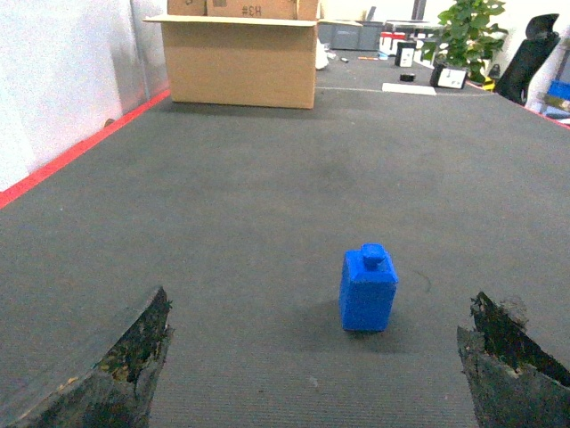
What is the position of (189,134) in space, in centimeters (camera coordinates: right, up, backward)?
(-26.4, 22.4, -90.8)

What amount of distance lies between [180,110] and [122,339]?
1.127 meters

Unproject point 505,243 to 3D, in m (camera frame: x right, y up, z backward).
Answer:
(0.310, -0.031, -0.527)

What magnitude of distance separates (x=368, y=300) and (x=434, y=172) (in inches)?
19.61

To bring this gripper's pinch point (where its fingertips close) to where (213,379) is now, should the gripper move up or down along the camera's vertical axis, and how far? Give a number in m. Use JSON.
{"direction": "down", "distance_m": 0.117}

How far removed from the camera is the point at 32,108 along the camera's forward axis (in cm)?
70.1

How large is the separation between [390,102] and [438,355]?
1.106 meters

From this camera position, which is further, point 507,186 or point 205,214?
point 507,186

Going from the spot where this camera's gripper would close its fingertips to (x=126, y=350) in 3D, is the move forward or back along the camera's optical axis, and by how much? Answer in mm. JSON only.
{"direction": "back", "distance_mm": 23}

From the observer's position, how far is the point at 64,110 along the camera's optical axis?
79.4 centimetres

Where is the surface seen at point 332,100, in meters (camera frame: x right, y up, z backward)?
(0.137, 0.436, -1.278)

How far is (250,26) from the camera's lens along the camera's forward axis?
102.6 centimetres

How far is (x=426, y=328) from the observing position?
0.378m

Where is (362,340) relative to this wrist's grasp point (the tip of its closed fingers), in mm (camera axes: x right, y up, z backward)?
(60, -95, -263)

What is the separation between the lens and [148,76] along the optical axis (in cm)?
120.5

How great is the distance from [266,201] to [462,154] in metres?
0.528

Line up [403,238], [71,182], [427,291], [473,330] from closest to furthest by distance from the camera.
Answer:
[473,330], [427,291], [403,238], [71,182]

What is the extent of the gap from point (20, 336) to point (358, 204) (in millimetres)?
482

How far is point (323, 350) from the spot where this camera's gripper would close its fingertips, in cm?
27.2

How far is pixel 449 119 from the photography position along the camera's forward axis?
1.117 meters

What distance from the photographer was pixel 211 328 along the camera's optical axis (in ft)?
1.215

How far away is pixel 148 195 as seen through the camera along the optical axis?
61.7 cm

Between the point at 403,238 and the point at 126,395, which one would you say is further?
the point at 403,238

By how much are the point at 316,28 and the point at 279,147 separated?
439mm

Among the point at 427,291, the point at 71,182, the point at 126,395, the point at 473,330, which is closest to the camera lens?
the point at 126,395

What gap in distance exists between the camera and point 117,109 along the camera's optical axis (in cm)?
101.4
